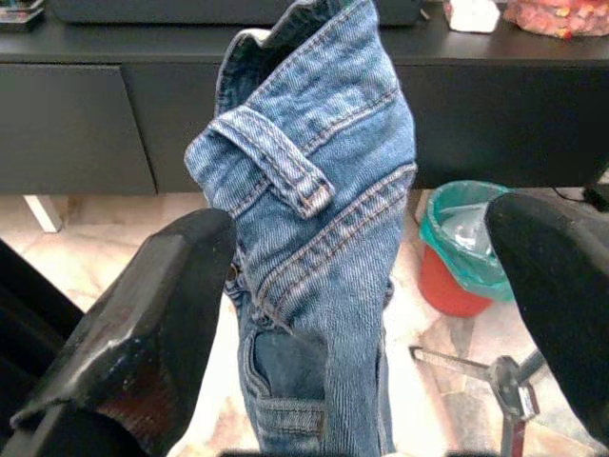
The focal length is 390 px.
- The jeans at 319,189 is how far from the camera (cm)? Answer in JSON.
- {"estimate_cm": 14.1}
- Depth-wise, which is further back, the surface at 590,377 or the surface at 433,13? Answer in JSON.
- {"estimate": "surface at 433,13"}
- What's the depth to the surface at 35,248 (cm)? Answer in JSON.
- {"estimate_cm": 95.0}
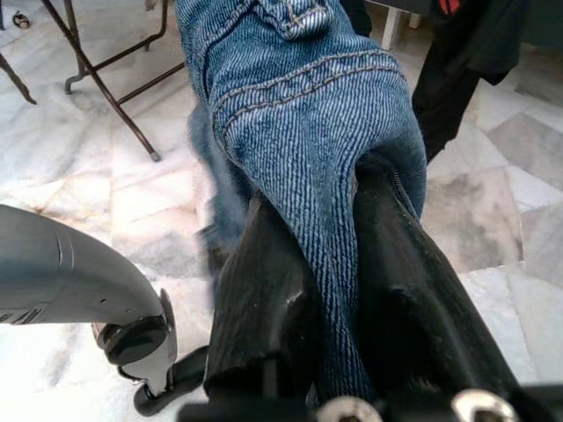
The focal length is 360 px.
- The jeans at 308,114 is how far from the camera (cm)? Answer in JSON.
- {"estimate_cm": 7.7}
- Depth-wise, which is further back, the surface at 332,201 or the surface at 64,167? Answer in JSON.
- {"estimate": "surface at 64,167"}
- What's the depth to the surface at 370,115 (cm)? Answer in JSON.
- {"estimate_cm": 7.6}
